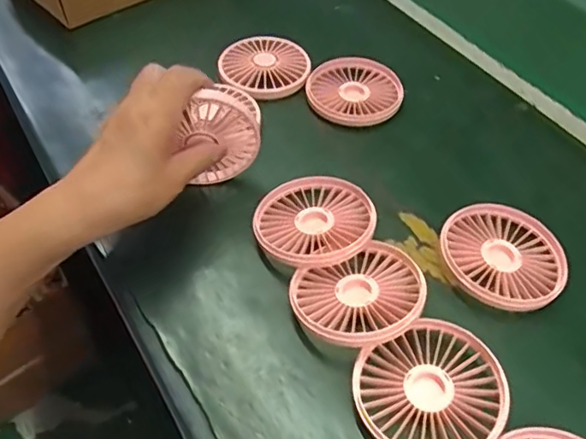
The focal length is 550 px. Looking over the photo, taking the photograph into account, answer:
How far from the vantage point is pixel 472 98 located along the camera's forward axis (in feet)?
1.692

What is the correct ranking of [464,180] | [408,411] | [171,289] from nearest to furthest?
[408,411] < [171,289] < [464,180]

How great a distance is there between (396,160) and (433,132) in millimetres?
50

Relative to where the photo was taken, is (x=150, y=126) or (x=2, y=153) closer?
(x=150, y=126)

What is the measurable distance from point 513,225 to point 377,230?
0.106m

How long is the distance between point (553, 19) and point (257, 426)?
1.228m

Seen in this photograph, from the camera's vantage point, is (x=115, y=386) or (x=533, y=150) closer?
(x=533, y=150)

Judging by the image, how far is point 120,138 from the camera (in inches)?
13.51

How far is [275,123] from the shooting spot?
1.656 feet

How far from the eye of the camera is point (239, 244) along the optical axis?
413 mm

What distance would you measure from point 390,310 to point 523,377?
0.091 meters

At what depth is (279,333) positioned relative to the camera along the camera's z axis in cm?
36.3

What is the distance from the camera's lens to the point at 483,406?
324 mm

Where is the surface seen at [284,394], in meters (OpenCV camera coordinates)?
(-0.005, 0.108, 0.339)

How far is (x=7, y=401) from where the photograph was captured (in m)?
0.976

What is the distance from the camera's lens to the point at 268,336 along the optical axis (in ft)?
1.187

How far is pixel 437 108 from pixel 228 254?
0.820ft

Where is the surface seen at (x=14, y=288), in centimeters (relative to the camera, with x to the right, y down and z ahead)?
(-17.7, 4.4, 35.1)

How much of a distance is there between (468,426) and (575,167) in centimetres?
25.7

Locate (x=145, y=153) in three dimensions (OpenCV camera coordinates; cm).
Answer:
(-9.2, -4.2, 34.6)

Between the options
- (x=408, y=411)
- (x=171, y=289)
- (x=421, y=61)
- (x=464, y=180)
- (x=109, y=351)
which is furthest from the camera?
(x=109, y=351)

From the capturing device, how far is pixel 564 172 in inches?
18.08
